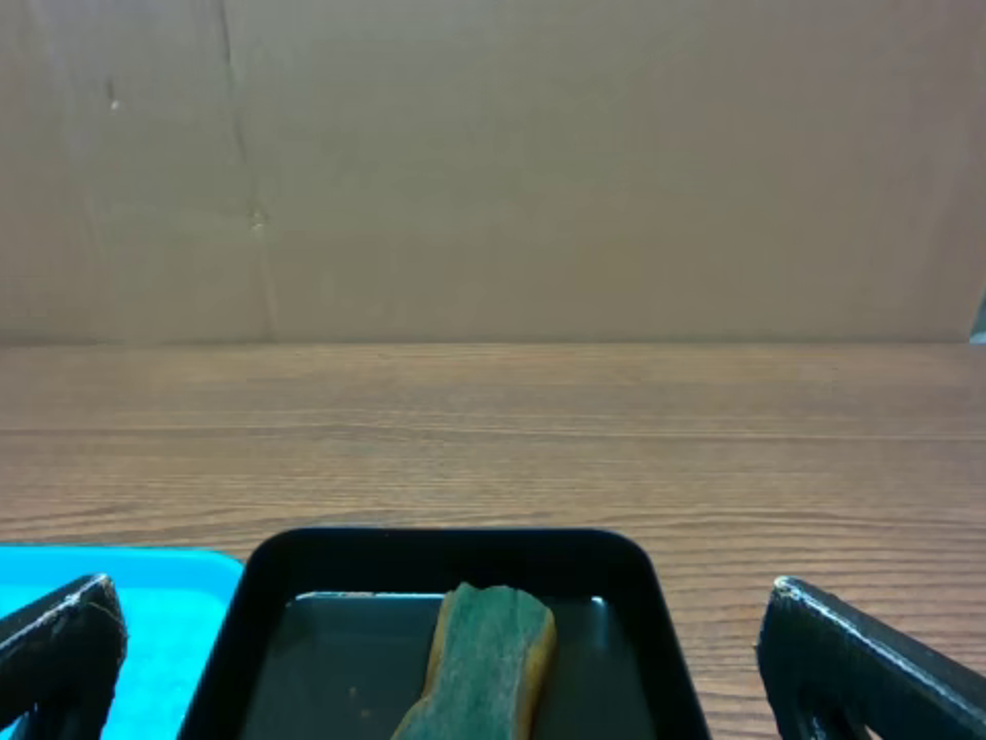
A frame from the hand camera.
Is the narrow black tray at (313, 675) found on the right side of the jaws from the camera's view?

Nope.

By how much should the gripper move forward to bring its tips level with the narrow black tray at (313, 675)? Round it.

Approx. 14 cm.

